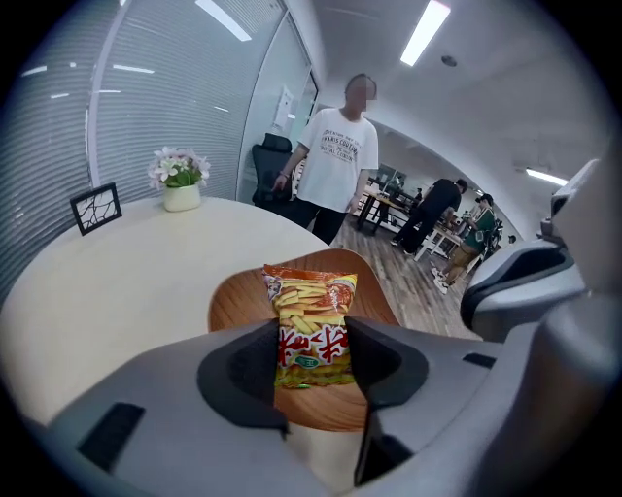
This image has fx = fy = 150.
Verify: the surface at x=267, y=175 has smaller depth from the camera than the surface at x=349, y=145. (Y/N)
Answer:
N
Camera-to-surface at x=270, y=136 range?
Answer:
around 123.3 cm
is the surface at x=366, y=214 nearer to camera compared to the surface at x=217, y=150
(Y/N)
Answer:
N
